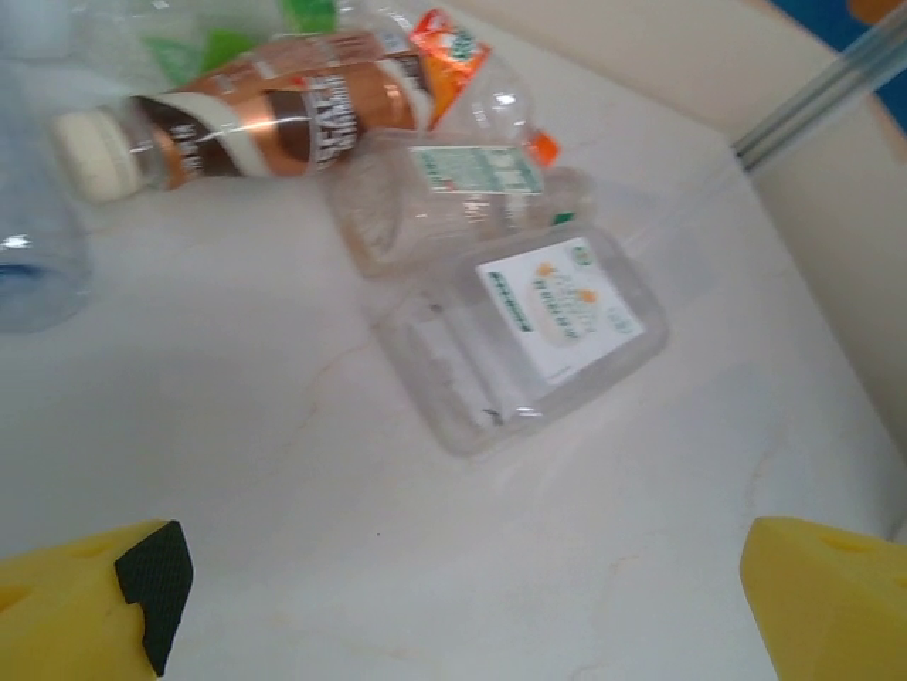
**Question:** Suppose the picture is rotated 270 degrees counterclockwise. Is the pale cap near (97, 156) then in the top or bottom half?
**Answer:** Top

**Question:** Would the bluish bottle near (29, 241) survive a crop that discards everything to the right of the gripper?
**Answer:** Yes

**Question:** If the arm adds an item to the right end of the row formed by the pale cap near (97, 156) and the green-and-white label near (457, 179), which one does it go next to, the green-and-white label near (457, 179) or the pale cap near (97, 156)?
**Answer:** The green-and-white label

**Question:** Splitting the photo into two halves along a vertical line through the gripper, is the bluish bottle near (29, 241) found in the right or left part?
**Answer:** Left

